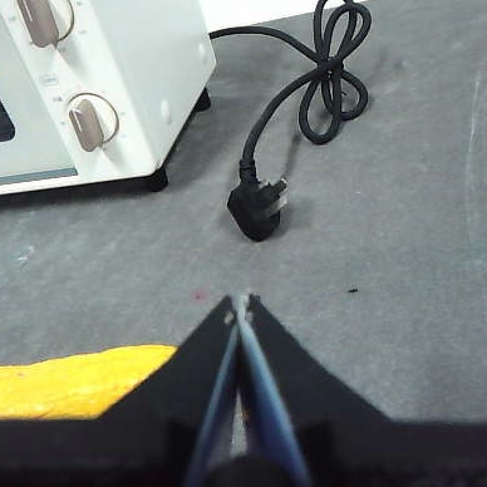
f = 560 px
If the bumpy yellow vegetable at (80,384) is pushed straight away from the black plug at (256,202), which way does the bumpy yellow vegetable at (80,384) slide in the image, right or left? Answer: left
If the bumpy yellow vegetable at (80,384) switched sides relative to the gripper, would it end up on the camera's left? Answer: no
